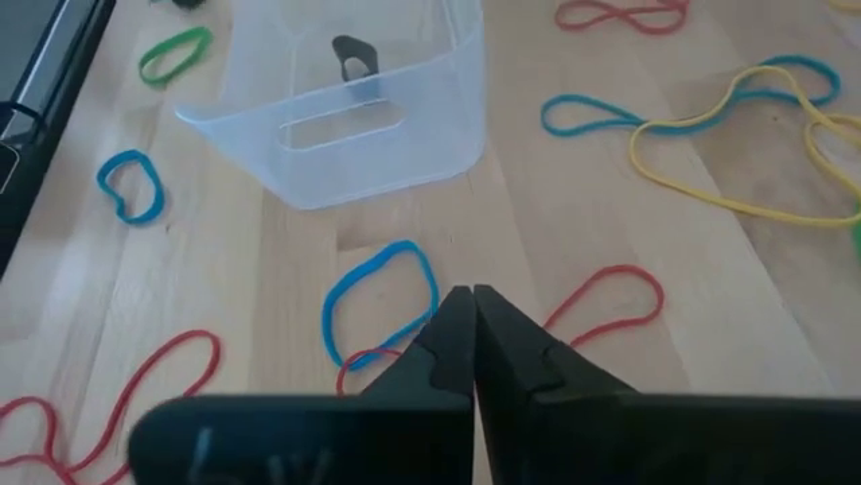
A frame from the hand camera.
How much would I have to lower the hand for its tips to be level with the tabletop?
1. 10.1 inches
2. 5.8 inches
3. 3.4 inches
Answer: 3
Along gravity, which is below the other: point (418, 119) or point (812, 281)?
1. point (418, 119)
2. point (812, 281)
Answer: 2
